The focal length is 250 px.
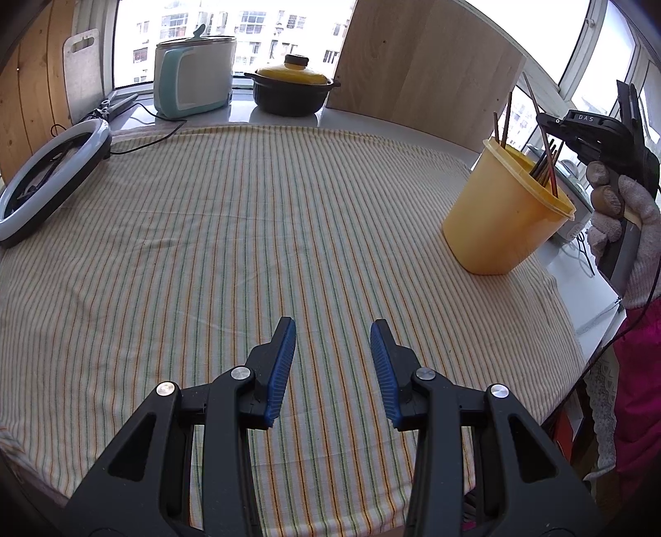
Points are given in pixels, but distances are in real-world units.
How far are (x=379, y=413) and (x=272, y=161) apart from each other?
306 millimetres

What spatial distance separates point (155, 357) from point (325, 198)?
237 millimetres

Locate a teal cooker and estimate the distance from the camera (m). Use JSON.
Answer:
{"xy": [194, 74], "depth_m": 0.297}

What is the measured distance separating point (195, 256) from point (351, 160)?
271 millimetres

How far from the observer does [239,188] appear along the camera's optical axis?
0.263 m

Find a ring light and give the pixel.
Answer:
[50, 182]

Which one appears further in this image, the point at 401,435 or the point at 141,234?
the point at 141,234

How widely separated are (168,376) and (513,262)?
0.377 m

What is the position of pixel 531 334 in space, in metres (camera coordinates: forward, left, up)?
(0.245, -0.259, -0.096)

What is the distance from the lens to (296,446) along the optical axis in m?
0.130

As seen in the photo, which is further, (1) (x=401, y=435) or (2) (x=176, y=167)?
(2) (x=176, y=167)

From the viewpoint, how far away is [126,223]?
0.191 m

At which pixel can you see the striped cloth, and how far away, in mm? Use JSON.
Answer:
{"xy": [207, 227], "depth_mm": 219}

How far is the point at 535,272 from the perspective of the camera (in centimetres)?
33.3

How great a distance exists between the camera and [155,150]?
27.1 centimetres

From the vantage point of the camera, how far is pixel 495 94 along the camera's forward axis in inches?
20.66

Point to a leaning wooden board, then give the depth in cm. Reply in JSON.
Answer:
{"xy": [422, 66], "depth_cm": 46.3}

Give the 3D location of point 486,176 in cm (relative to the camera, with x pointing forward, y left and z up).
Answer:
(22.5, -16.5, 9.0)

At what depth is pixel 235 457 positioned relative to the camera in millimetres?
44

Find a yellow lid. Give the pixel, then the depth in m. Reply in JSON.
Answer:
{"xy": [290, 74], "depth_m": 0.371}

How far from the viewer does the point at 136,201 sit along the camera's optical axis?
0.692ft

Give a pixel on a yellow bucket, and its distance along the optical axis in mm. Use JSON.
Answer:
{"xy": [504, 215], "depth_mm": 212}

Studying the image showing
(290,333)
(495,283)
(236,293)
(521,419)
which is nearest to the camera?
(521,419)
